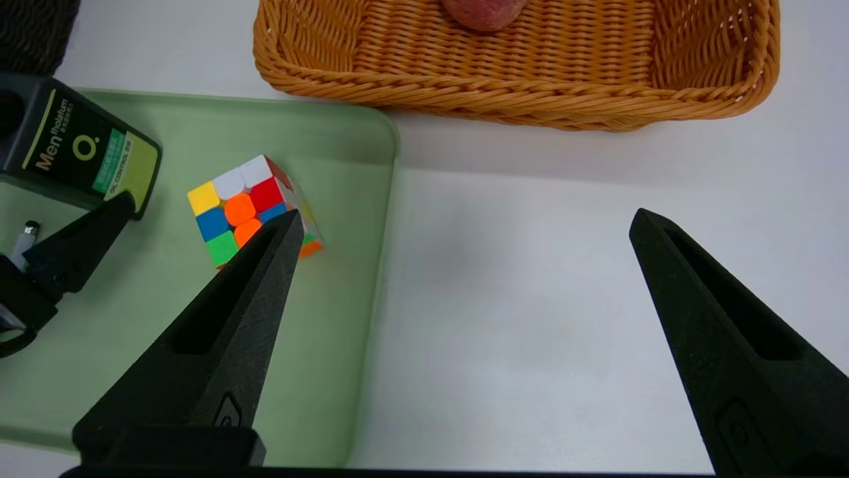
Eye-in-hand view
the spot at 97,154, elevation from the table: 5.9 centimeters
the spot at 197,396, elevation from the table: 23.4 centimeters
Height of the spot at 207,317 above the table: 21.9 centimeters
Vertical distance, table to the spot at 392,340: 0.0 centimeters
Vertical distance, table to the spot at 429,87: 8.8 centimeters
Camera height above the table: 29.9 centimeters
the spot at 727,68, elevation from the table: 7.6 centimeters
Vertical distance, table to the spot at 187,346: 22.3 centimeters
